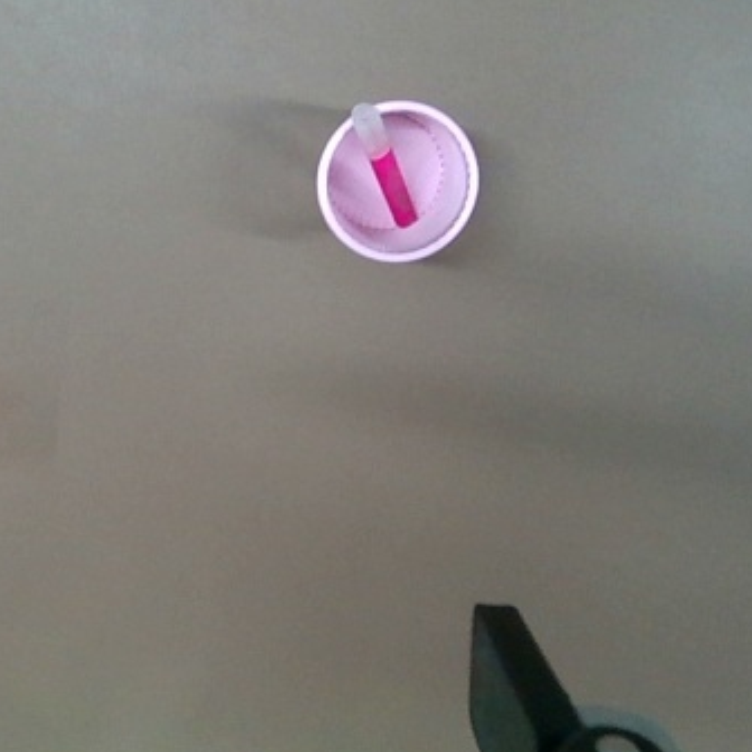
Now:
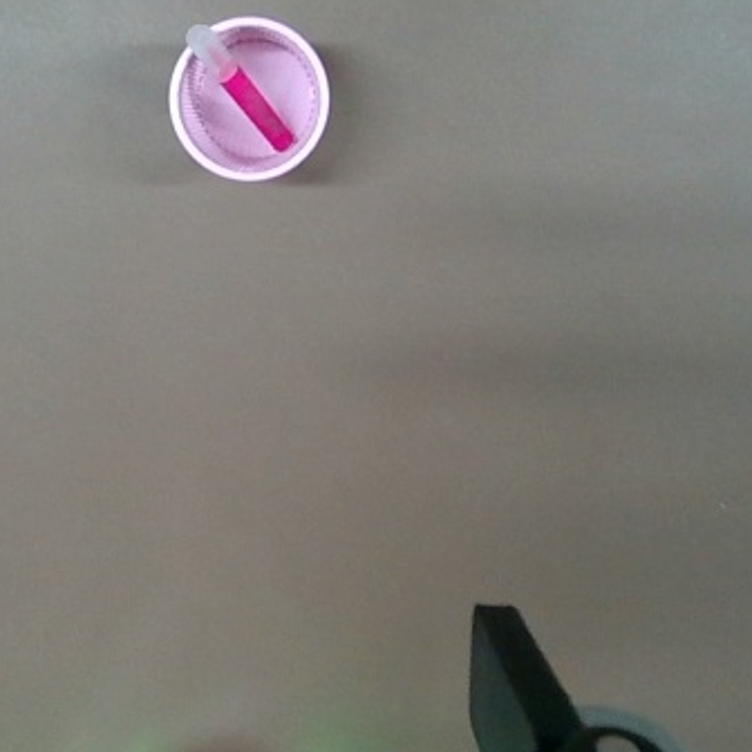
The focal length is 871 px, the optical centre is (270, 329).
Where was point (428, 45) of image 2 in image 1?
[563, 147]
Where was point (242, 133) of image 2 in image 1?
[369, 204]
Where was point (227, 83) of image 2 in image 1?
[376, 161]
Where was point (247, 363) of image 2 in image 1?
[326, 426]
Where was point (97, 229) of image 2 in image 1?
[202, 272]
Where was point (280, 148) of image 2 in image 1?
[402, 224]
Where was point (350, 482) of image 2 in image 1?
[406, 557]
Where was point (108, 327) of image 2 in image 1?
[194, 370]
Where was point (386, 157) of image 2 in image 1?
[501, 248]
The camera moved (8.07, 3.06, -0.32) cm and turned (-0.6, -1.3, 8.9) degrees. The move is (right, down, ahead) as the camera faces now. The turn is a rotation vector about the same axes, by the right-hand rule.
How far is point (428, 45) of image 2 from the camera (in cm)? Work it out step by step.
In image 1: (563, 147)
Lens distortion: small
Corrected for the turn = (563, 147) rotated by (0.6, 1.3, -8.9) degrees = (553, 91)
Shift in x = 553 - 428 = 125 px
Pixels from centre = 553 - 270 = 283 px
Depth = (focal length · move right - pixels from centre · move ahead) / shift = (871 · 8.07 - 283 · (-0.32)) / 125 = (7028.97 - (-90.56)) / 125 = 7119.53 / 125 = 57.0 cm
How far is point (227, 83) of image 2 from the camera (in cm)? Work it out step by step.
In image 1: (376, 161)
Lens distortion: small
Corrected for the turn = (376, 161) rotated by (0.6, 1.3, -8.9) degrees = (368, 135)
Shift in x = 368 - 227 = 141 px
Pixels from centre = 368 - 270 = 98 px
Depth = (focal length · move right - pixels from centre · move ahead) / shift = (871 · 8.07 - 98 · (-0.32)) / 141 = (7028.97 - (-31.36)) / 141 = 7060.33 / 141 = 50.1 cm
